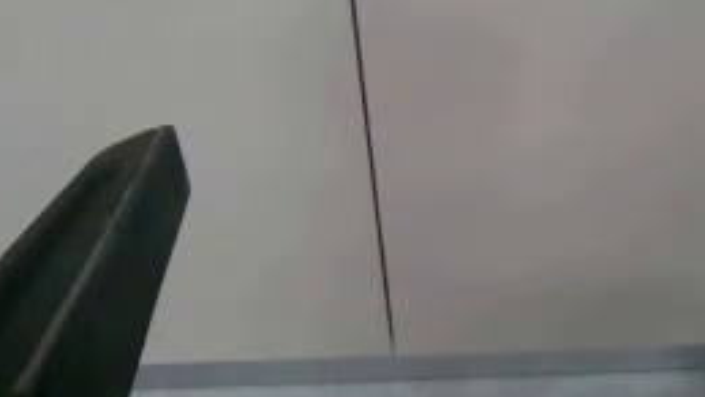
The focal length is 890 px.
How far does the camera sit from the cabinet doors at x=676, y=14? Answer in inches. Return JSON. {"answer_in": 18.0}
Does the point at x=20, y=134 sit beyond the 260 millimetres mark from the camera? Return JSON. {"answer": true}
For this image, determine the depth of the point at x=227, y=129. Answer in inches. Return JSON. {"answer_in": 21.0}
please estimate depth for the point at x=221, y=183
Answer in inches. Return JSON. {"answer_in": 22.3}
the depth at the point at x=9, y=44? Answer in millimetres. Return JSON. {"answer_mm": 502}
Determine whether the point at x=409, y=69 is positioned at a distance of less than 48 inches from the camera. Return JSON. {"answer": true}
